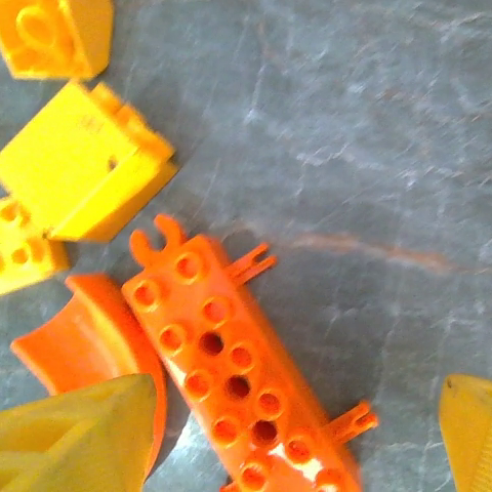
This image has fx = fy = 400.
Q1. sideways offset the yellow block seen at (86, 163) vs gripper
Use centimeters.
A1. Left 6.4 centimeters.

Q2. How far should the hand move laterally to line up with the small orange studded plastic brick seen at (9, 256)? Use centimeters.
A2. Left 10.2 centimeters.

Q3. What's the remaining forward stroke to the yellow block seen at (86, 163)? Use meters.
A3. 0.050 meters.

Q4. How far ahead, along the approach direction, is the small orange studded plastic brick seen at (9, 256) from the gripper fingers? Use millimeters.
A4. 55 millimeters.

